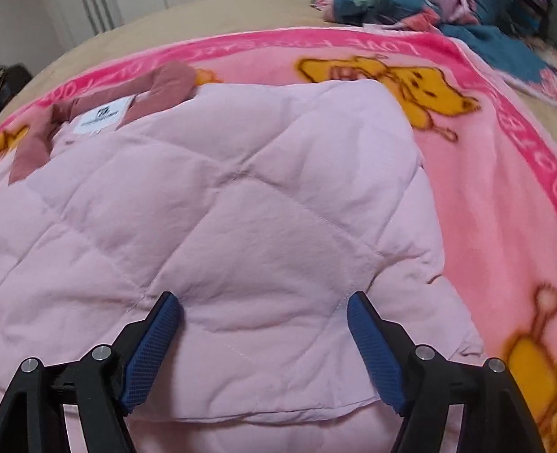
Q: Of point (442,154) and point (177,284), which has the smaller depth? Use a full sentence.
A: In the comparison between point (442,154) and point (177,284), the closer to the camera is point (177,284).
Q: distance point (271,214) and point (442,154)
Measure in millimeters. Use a full sentence.
A: From point (271,214) to point (442,154) it is 171 mm.
Q: Give me the depth of point (456,133). Measure in millimeters. Use a full sentence.
A: Relative to the camera, point (456,133) sits at a depth of 214 mm.
